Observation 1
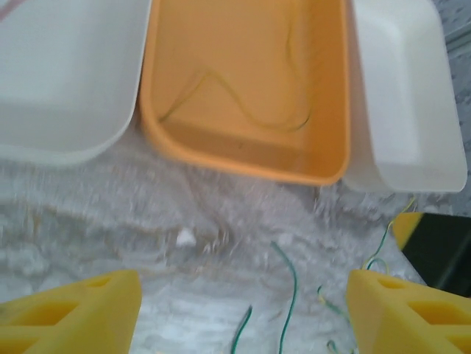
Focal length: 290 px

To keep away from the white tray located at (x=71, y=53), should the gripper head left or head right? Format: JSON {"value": "right"}
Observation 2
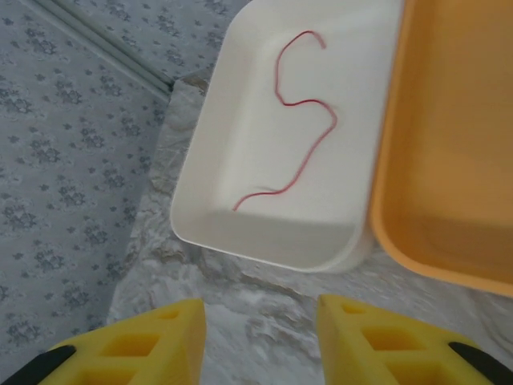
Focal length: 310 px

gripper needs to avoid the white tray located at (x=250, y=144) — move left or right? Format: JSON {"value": "right"}
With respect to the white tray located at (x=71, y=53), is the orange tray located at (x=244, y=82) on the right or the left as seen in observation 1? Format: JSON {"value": "right"}
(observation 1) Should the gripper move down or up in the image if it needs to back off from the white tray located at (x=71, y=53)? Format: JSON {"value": "down"}
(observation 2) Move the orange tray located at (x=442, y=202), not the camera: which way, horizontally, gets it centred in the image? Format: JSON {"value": "left"}
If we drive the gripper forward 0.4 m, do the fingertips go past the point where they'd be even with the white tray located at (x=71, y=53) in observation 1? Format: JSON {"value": true}
